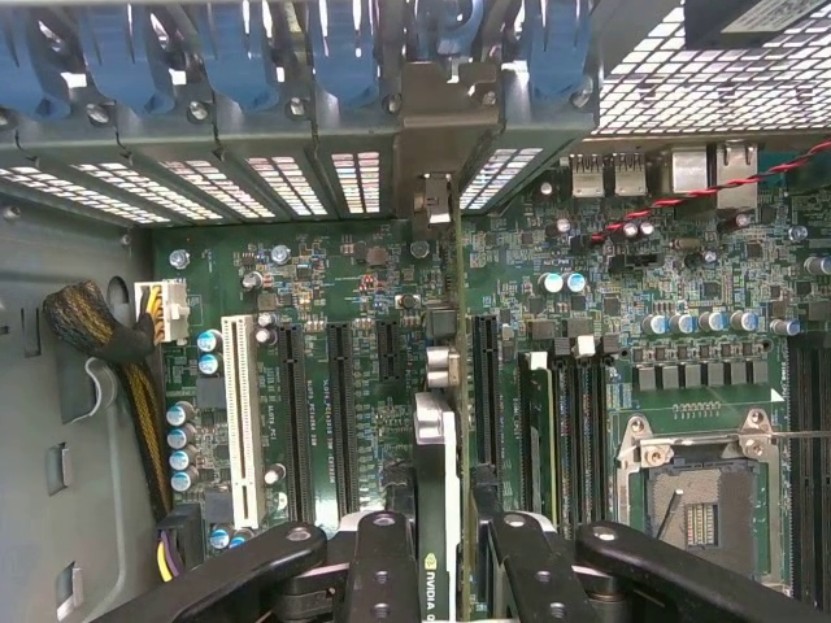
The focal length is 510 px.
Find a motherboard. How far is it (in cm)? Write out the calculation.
Pixel: (636, 357)
Edge pixels: (164, 351), (816, 387)
Size in pixels = sqrt((816 - 164)**2 + (387 - 351)**2) = 653 px
Physical size ~ 28.8 cm
Distance = focal length * physical size / size in pixels = 510 * 28.8 / 653 = 22.5 cm
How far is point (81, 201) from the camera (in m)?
0.153
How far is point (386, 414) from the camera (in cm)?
22.0
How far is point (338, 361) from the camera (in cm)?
21.7
